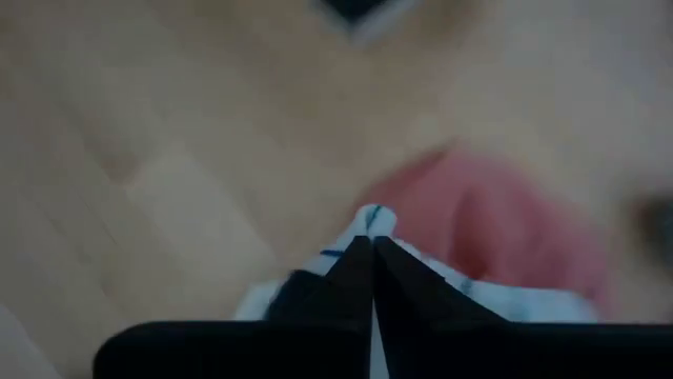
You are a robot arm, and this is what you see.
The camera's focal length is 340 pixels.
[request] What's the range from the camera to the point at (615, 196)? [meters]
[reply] ~0.215 m
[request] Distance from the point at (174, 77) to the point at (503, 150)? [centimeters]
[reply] ~21.6 cm
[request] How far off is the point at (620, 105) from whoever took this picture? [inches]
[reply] ~8.9 in
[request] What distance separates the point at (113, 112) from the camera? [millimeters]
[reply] ~211 mm
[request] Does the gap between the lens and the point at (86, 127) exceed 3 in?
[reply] yes
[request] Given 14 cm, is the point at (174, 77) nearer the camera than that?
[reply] no
